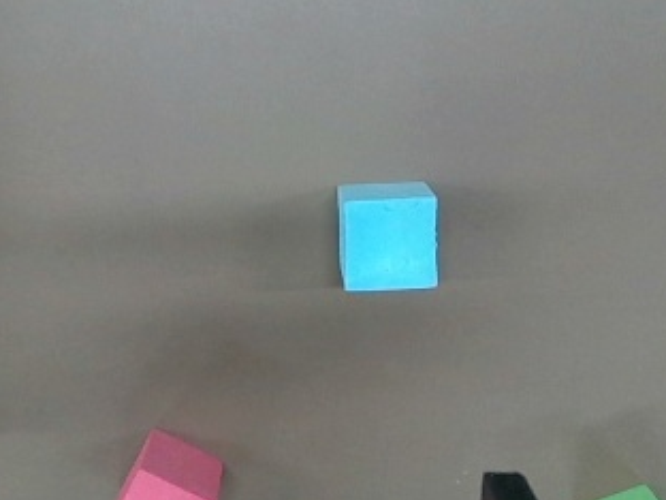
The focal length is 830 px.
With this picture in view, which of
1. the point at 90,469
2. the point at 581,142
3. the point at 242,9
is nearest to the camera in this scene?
the point at 242,9

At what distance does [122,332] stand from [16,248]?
97 mm

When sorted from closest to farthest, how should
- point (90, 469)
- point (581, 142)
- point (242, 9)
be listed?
point (242, 9)
point (581, 142)
point (90, 469)

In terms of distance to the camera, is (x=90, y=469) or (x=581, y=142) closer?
(x=581, y=142)

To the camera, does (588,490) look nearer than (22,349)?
No

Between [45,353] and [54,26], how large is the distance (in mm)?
235

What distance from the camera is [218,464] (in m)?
0.626

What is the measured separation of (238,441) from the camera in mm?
628

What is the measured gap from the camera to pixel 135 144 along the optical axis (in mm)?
565

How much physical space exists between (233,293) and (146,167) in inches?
4.32

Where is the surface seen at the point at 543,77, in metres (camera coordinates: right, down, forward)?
(0.145, -0.119, 0.571)

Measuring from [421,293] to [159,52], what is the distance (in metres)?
0.252

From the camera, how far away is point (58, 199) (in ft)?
1.876

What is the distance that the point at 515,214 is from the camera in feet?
1.954

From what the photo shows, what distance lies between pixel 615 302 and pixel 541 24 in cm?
20.9

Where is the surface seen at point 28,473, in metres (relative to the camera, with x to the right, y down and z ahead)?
(-0.229, 0.167, 0.625)

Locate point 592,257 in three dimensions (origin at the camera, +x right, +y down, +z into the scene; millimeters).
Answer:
(186, 4, 608)

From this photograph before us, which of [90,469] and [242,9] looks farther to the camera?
[90,469]

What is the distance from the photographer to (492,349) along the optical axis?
2.040 ft

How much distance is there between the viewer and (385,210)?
524 millimetres

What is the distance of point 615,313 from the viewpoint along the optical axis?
2.034 feet

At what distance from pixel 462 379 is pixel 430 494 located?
0.313ft

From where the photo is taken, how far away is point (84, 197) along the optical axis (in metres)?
0.573
